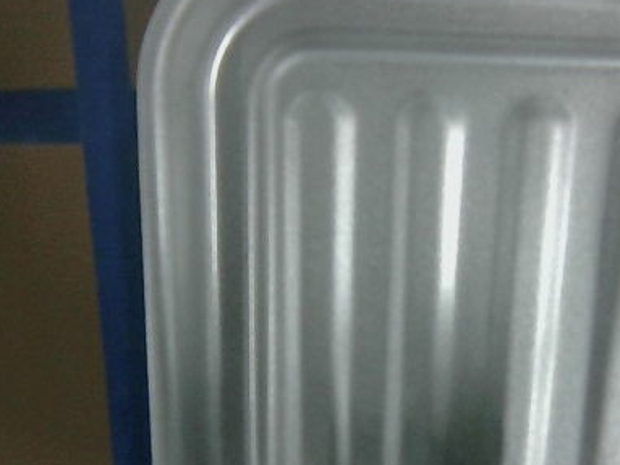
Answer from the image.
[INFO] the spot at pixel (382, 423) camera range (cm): 15.0
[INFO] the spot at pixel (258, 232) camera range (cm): 14.7
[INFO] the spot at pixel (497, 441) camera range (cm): 14.8
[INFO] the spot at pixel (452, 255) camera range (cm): 14.3
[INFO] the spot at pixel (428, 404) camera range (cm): 14.9
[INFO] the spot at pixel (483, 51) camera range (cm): 13.7
